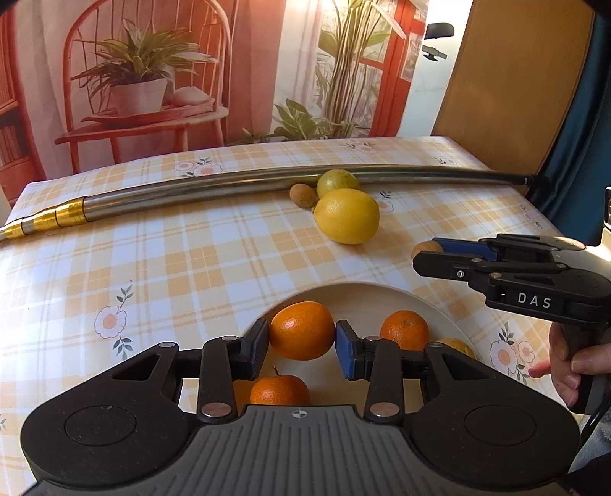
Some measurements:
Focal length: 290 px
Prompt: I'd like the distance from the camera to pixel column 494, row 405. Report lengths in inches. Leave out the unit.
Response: 2.0

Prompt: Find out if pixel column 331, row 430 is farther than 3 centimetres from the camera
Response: yes

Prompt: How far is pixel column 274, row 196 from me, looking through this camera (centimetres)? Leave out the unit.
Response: 32.5

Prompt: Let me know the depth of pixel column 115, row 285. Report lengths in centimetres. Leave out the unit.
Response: 21.4

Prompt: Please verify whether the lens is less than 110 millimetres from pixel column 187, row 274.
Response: no

